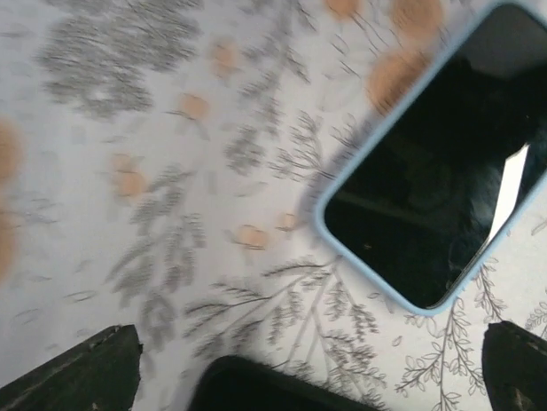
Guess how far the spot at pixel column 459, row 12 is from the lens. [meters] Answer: 0.190 m
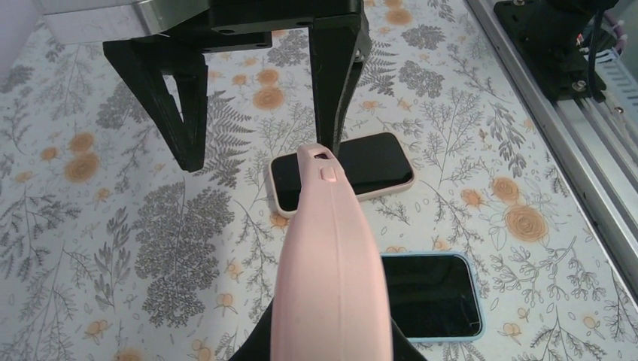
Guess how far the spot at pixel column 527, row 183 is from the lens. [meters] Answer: 0.350 m
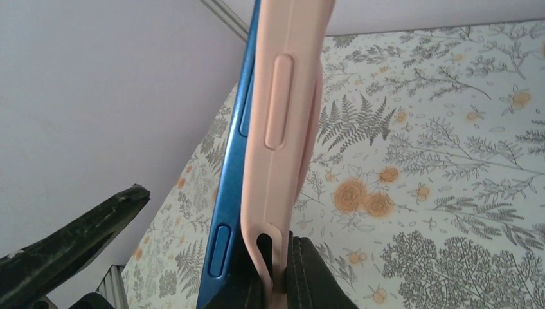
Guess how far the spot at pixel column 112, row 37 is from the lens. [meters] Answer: 0.597 m
